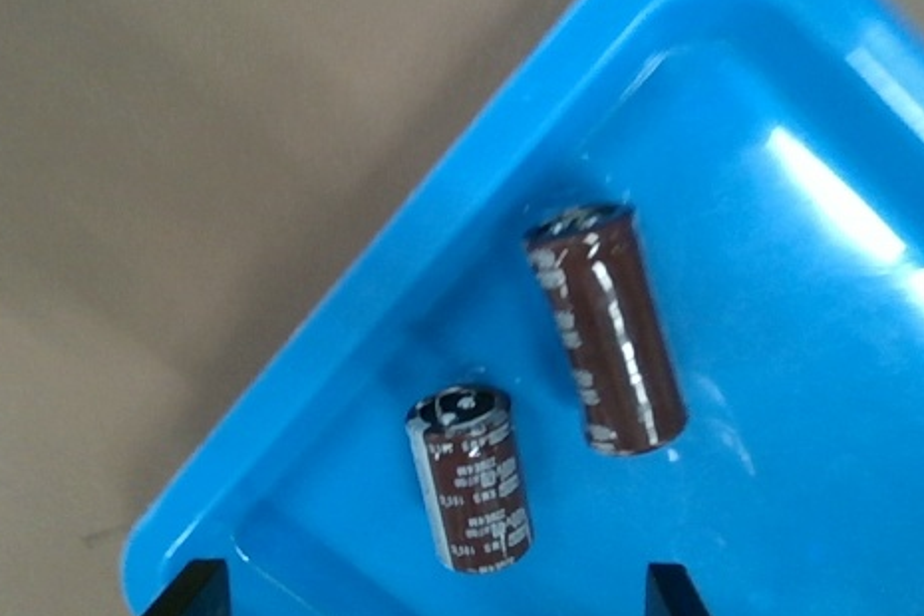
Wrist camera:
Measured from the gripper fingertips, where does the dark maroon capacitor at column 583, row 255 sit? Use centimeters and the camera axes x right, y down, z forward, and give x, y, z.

(3.3, -7.7, 1.4)

